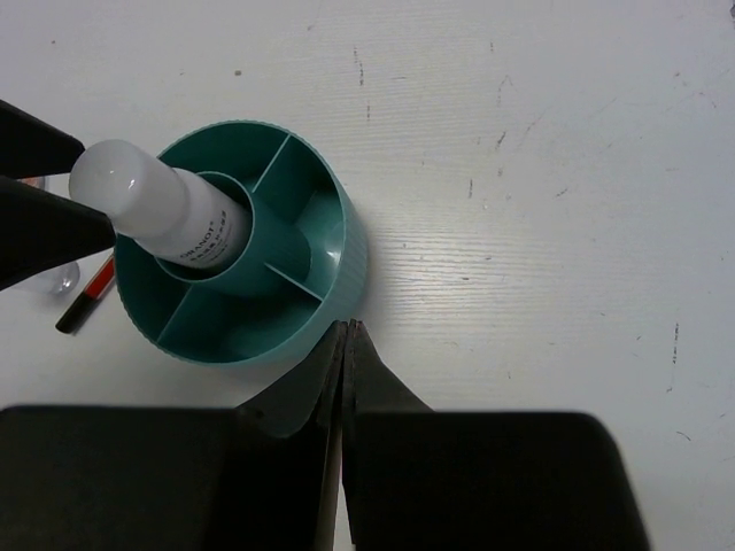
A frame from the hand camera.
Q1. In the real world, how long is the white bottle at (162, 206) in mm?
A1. about 85mm

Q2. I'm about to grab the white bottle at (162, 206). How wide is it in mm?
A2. about 39mm

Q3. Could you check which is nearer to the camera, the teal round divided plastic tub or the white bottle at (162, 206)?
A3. the white bottle

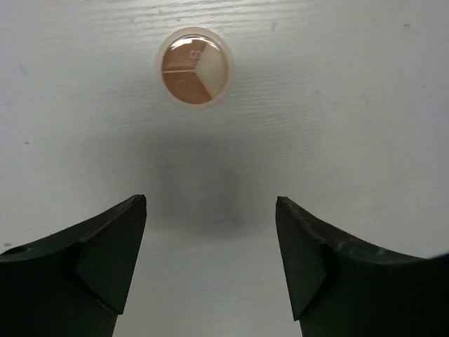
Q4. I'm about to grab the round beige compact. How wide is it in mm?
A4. about 48mm

